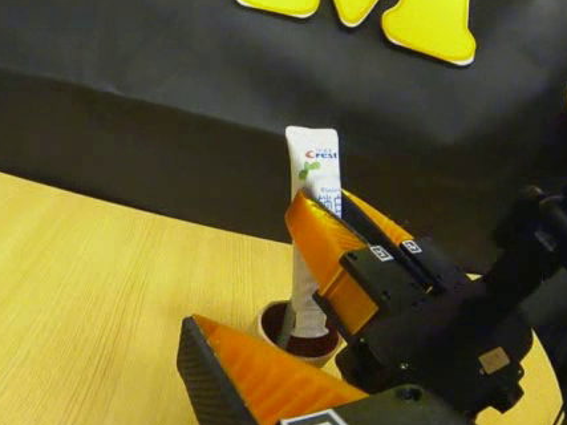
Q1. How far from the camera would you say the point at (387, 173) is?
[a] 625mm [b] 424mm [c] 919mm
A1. [a]

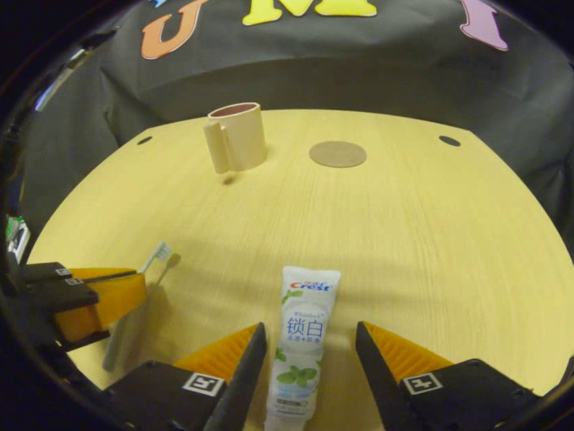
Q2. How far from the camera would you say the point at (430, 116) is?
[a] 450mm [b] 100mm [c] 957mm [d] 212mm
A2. [a]

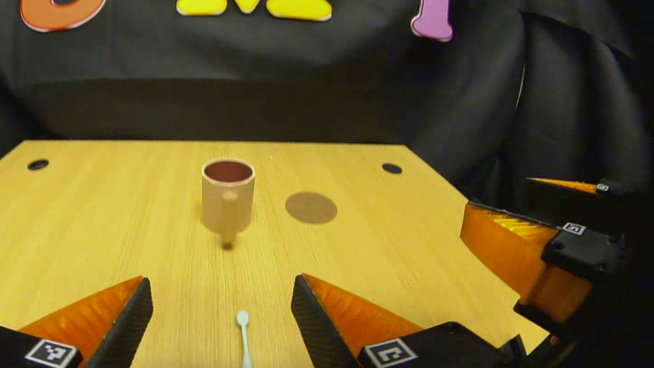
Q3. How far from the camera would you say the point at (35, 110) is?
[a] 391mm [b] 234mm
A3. [a]

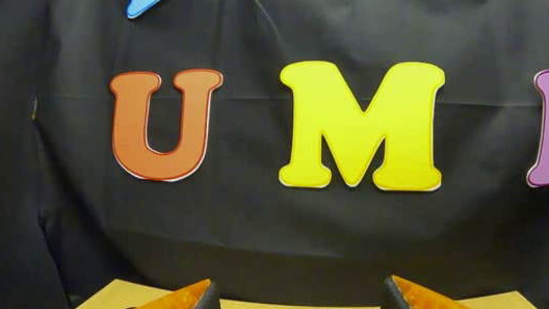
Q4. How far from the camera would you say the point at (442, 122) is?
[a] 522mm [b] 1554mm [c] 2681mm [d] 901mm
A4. [a]

